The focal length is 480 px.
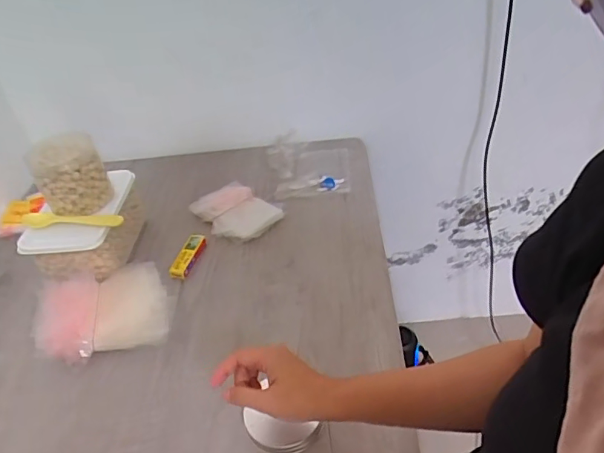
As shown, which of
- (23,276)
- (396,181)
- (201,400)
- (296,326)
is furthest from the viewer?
(396,181)

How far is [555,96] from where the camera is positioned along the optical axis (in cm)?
103.0

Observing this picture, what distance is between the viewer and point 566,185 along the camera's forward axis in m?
1.186

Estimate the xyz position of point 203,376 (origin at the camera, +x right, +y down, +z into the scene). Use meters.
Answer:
(-0.124, 0.188, 0.604)

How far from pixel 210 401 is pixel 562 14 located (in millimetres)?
915

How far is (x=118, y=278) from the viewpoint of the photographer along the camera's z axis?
716 mm

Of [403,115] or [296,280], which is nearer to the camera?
[296,280]

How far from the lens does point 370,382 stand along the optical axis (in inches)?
17.70

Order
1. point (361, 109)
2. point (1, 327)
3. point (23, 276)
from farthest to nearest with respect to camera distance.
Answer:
point (361, 109), point (23, 276), point (1, 327)

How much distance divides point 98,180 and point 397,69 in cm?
56.1

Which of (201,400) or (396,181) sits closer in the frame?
(201,400)

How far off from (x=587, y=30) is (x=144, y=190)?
35.93 inches

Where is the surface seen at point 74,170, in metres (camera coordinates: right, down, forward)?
(-0.328, -0.081, 0.693)

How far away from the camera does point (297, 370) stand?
18.05 inches

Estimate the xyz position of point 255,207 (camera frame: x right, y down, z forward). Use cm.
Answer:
(-8.4, -3.4, 85.7)

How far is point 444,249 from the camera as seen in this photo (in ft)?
4.325

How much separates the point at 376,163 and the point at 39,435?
0.846 m

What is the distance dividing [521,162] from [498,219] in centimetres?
17.9

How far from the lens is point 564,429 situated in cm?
21.7

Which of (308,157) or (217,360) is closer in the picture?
(217,360)

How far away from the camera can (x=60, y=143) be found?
73.3 centimetres

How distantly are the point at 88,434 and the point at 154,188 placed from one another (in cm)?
47.0

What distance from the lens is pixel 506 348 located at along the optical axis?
1.412 feet
